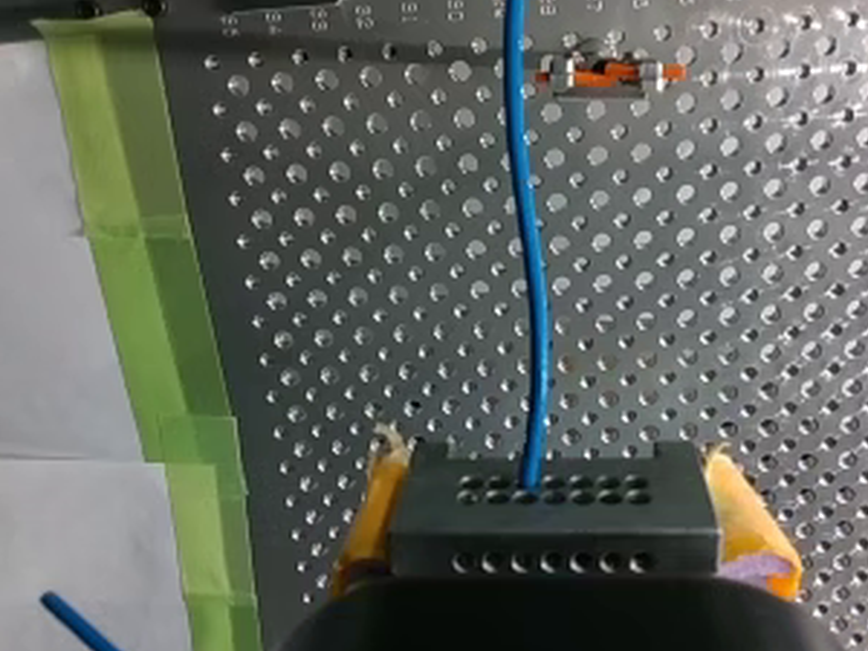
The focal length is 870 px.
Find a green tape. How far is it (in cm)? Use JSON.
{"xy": [102, 50], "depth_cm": 38.9}
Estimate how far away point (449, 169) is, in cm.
40.2
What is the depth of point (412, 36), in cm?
38.3
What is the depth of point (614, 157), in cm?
39.9
